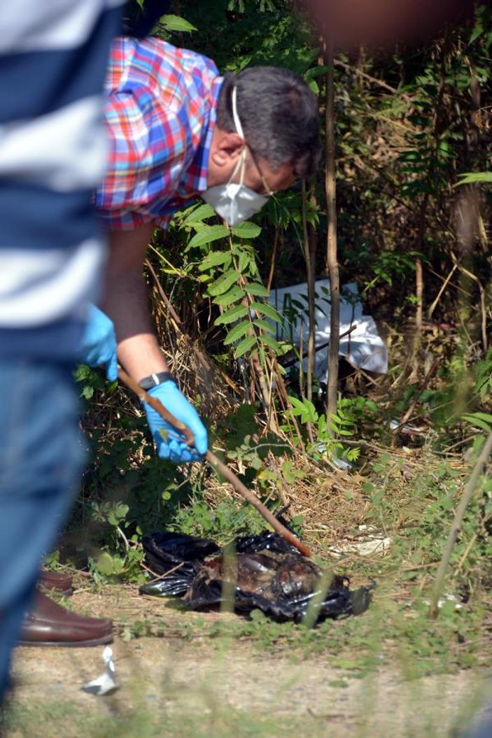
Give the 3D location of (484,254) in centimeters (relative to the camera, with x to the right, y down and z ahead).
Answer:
(143, -68, 1190)

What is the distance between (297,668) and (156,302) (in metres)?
4.11

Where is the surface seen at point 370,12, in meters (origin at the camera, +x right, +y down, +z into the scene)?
(0.13, -0.37, 2.09)

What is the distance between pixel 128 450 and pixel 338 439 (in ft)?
5.61

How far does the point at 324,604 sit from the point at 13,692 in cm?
156

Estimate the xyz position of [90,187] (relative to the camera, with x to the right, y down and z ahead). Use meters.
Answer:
(-0.22, -0.26, 2.84)

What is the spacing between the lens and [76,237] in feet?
9.21

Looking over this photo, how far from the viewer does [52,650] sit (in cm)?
641

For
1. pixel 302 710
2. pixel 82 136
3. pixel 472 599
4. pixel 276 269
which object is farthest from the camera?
pixel 276 269

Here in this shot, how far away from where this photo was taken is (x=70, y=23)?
8.66ft

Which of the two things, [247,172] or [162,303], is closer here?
[247,172]

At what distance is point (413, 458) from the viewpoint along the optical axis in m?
10.3

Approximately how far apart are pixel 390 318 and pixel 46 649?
7.76 meters

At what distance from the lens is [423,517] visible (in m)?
7.86

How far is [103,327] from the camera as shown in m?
6.23

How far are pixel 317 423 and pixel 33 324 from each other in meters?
7.60

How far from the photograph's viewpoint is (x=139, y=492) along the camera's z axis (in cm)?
845

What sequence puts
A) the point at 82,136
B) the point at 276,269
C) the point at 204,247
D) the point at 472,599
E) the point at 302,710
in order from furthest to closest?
the point at 276,269
the point at 204,247
the point at 472,599
the point at 302,710
the point at 82,136

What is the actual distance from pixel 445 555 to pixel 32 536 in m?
3.60

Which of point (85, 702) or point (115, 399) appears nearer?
point (85, 702)

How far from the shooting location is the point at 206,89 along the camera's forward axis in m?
5.75

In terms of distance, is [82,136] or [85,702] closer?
[82,136]

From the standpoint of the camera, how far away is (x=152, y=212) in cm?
576
